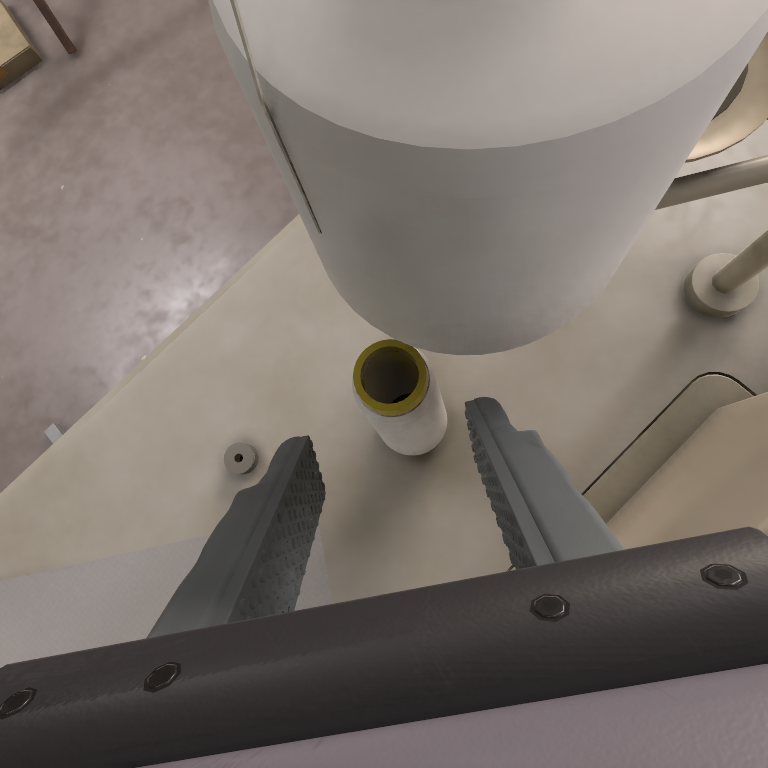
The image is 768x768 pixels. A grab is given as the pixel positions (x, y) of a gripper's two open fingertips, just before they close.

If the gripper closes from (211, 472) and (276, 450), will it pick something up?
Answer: Yes

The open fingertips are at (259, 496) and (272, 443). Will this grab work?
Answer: No

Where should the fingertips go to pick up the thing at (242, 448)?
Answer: [[235, 490], [250, 428]]

